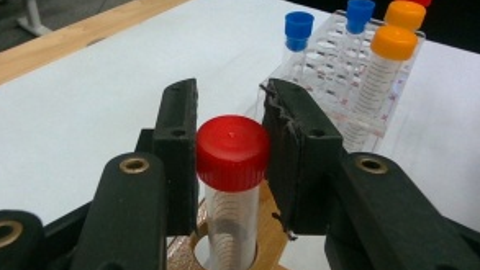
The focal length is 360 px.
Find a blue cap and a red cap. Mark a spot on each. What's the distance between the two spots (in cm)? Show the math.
Blue cap: pixel (298, 20), depth ≈ 20.7 cm
Red cap: pixel (233, 143), depth ≈ 8.8 cm
Offset across the image ≈ 7.5 cm
Depth offset = 20.7 − 8.8 = 11.9 cm
Total distance = √(offset across the image² + depth offset²) = √(7.5² + 11.9²) = 14.1 cm
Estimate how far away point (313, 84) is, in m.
0.24
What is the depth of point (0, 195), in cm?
23.9
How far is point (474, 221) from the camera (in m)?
0.24
